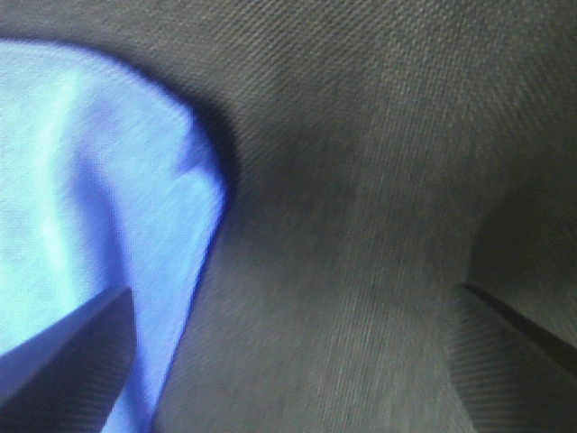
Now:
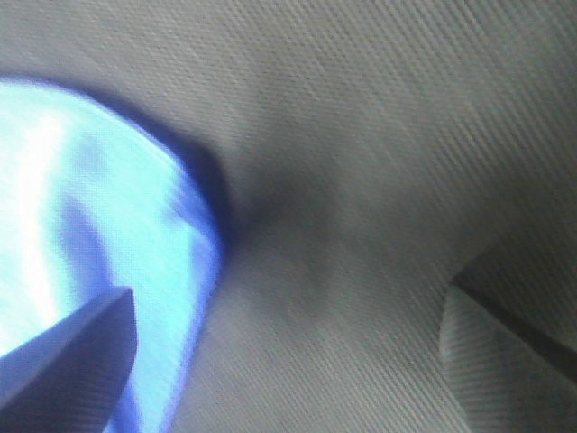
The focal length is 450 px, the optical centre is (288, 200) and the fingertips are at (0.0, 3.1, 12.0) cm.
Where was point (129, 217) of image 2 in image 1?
[139, 173]
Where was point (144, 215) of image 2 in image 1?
[154, 170]
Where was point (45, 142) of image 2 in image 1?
[58, 103]
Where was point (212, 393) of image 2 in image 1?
[211, 335]
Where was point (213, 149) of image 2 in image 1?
[221, 106]
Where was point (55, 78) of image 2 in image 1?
[68, 41]
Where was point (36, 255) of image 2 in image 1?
[50, 211]
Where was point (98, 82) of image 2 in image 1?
[111, 44]
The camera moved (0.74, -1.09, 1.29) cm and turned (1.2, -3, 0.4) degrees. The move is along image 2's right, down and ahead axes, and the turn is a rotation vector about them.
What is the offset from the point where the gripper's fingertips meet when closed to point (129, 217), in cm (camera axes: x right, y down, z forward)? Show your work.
In image 1: (139, 173)
Lens distortion: small
Without the rotation = (139, 173) rotated by (-1.2, 3, -0.4) degrees = (165, 184)
Disparity in x = 165 - 129 = 36 px
Pixels from centre = 165 - 288 = -123 px
Depth = (focal length * move right - pixels from centre * move ahead) / disparity = (450 * 0.74 - (-123) * 1.29) / 36 = (333 - (-158.67)) / 36 = 491.67 / 36 = 13.7 cm
Right of the camera = (x - centre x) * depth / focal length = (129 - 288) * 13.7 / 450 = -4.8 cm
Down from the camera = (y - centre y) * depth / focal length = (217 - 200) * 13.7 / 450 = 0.5 cm
Offset = (right, down, depth) - fingertips = (-4.8, 0.5, 13.7) - (0.0, 3.1, 12.0) = (-4.8, -2.6, 1.7) cm
Is that point where the fingertips would close? no
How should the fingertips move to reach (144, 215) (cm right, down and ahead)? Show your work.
In image 1: (154, 170)
Lens distortion: small
Without the rotation = (154, 170) rotated by (-1.2, 3, -0.4) degrees = (179, 181)
Disparity in x = 179 - 144 = 35 px
Pixels from centre = 179 - 288 = -109 px
Depth = (focal length * move right - pixels from centre * move ahead) / disparity = (450 * 0.74 - (-109) * 1.29) / 35 = (333 - (-140.61)) / 35 = 473.61 / 35 = 13.5 cm
Right of the camera = (x - centre x) * depth / focal length = (144 - 288) * 13.5 / 450 = -4.3 cm
Down from the camera = (y - centre y) * depth / focal length = (215 - 200) * 13.5 / 450 = 0.5 cm
Offset = (right, down, depth) - fingertips = (-4.3, 0.5, 13.5) - (0.0, 3.1, 12.0) = (-4.3, -2.6, 1.5) cm
Is that point where the fingertips would close? no
